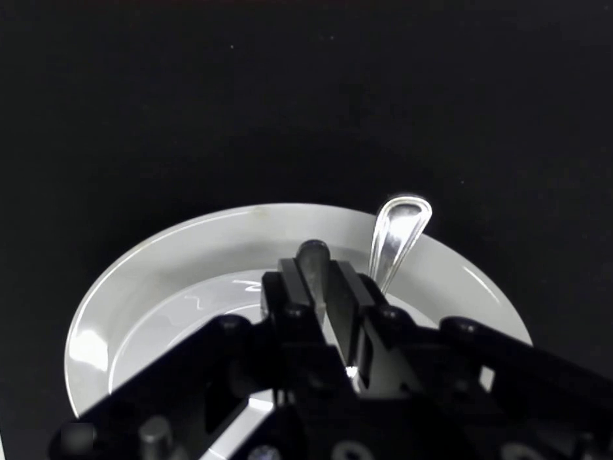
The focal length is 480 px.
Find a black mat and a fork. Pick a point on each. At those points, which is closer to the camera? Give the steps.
Black mat: at (142, 117), depth ≈ 21.3 cm
Fork: at (401, 226), depth ≈ 18.6 cm
Depths: 18.6 < 21.3
Answer: fork
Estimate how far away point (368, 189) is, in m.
0.21
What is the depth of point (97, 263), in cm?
25.5
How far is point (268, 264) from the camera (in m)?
0.22
